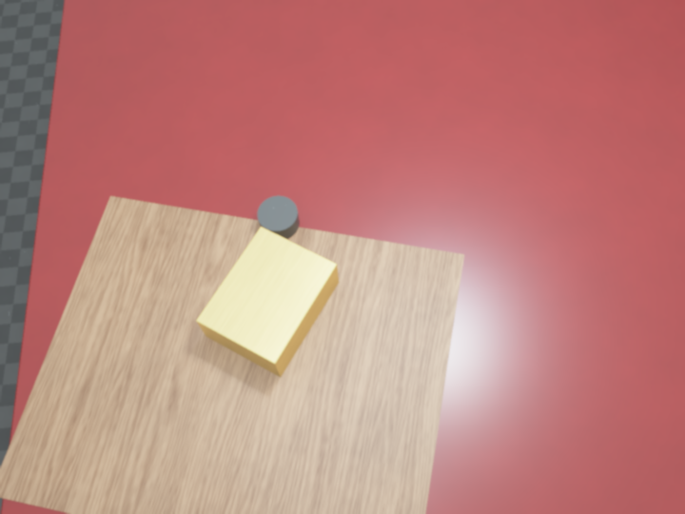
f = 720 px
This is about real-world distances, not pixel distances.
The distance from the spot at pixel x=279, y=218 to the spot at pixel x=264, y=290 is 10 cm.
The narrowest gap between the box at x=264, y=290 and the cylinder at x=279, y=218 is 1 cm.
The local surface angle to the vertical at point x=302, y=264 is 90°.
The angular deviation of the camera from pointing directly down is 26°.
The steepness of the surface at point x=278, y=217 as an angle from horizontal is 0°.
